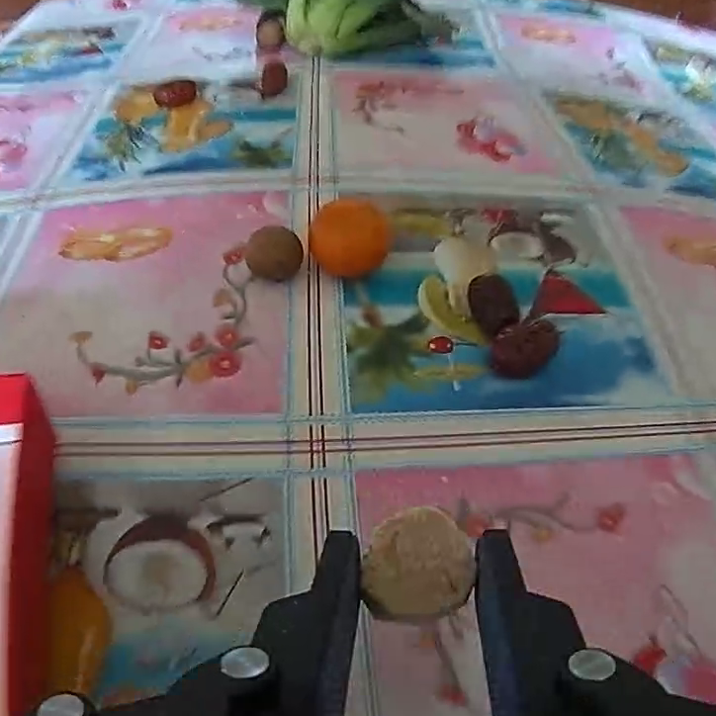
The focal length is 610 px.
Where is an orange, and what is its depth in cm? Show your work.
Position in the image: (350, 238)
Edges: (309, 238), (390, 238)
Apparent span = 390 - 309 = 81 px
True span: about 3.1 cm
Depth = focal length * true span / apparent span = 610 * 3.1 / 81 = 23.3 cm
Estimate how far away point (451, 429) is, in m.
0.198
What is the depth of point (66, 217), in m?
0.244
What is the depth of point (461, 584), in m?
0.112
